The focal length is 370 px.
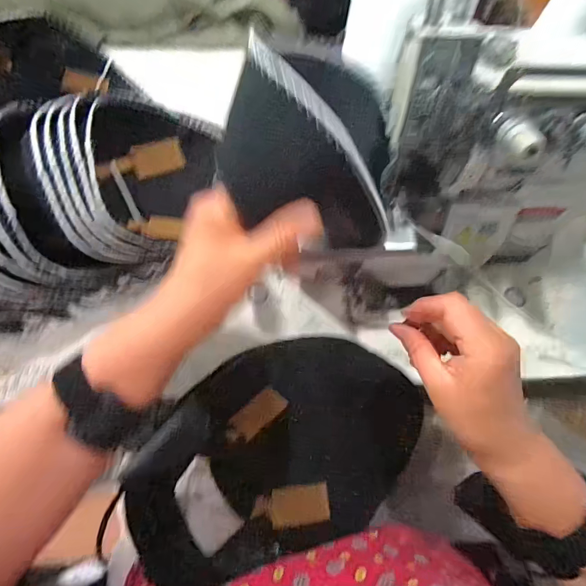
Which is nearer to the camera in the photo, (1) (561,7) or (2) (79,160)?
(2) (79,160)

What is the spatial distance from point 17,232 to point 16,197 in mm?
27

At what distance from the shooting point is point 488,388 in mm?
255

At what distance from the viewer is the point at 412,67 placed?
0.851 ft

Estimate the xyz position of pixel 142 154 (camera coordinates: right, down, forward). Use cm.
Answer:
(-17.5, -16.3, 43.5)

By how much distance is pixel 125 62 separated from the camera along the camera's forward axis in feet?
1.692

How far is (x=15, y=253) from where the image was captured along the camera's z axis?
303 millimetres

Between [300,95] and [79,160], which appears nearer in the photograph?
[300,95]

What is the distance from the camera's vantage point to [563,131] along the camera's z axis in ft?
0.876

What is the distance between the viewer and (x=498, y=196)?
34.2cm

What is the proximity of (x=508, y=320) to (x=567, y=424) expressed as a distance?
0.449ft

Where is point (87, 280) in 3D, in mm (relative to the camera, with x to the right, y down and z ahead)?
(-189, -13, 352)

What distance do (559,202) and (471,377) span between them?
0.230 meters

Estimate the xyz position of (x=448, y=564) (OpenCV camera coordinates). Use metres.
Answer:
(0.129, 0.223, 0.315)

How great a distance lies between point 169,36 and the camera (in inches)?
23.54

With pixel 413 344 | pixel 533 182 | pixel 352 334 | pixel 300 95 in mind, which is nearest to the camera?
pixel 300 95

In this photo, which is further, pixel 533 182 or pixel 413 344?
pixel 533 182

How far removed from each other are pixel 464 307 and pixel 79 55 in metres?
0.634

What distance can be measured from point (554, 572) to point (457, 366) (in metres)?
0.157

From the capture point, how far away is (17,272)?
307 millimetres

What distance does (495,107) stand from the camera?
0.881 ft

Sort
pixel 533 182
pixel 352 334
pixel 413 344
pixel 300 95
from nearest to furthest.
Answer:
pixel 300 95 < pixel 413 344 < pixel 533 182 < pixel 352 334

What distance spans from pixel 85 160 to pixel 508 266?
457mm
